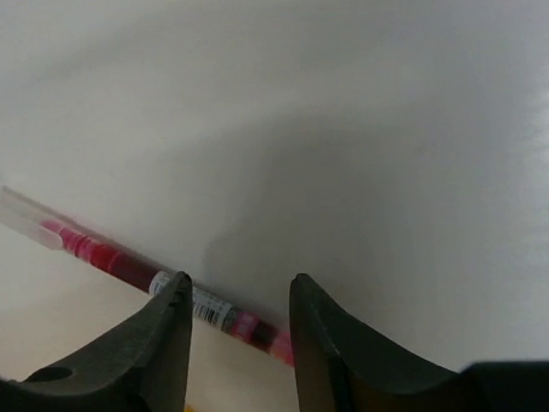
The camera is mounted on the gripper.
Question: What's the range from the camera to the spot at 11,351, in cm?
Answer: I'd estimate 21.4 cm.

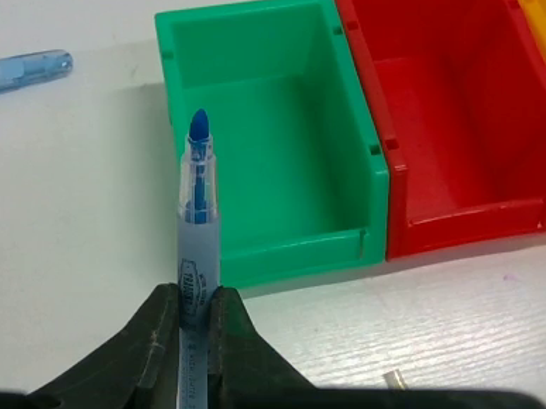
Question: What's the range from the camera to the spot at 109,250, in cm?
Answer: I'd estimate 37.4 cm.

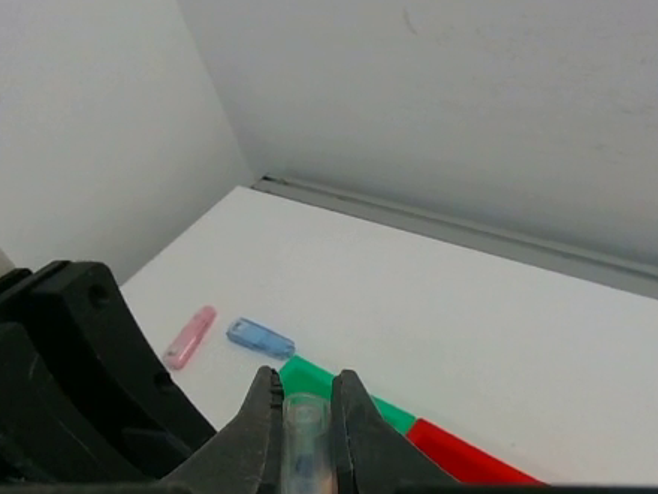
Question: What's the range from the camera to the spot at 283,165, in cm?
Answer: I'd estimate 90.8 cm.

